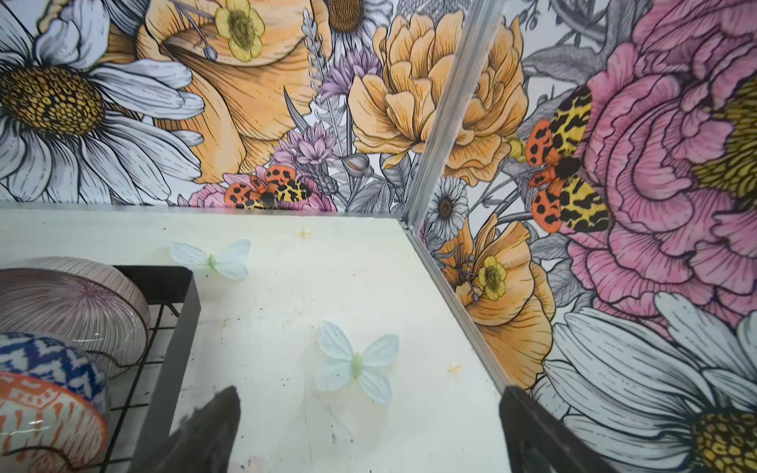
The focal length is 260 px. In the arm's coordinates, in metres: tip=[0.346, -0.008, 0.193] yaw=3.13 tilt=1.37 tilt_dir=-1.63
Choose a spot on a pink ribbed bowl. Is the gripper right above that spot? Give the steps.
Pink ribbed bowl: pixel (74, 306)
Where the gripper would land: below the picture
Error right in the picture ≈ -0.246 m
Error up in the picture ≈ 0.121 m
Picture right, in the arm's axes = (cos(yaw), sin(yaw)) = (cos(3.13), sin(3.13)) = (-1.000, 0.012)
Picture up, in the arm's axes = (-sin(yaw), cos(yaw)) = (-0.012, -1.000)
Move = error right × picture right + error up × picture up = -0.246 × (-1.000, 0.012) + 0.121 × (-0.012, -1.000) = (0.245, -0.124) m
Goal = tip + move = (0.346, -0.008) + (0.245, -0.124) = (0.591, -0.132) m
Distance to move = √(0.245² + (-0.124)²) = 0.275 m
Lined up (within 0.02 m)? 0.275 ≥ 0.02, so no
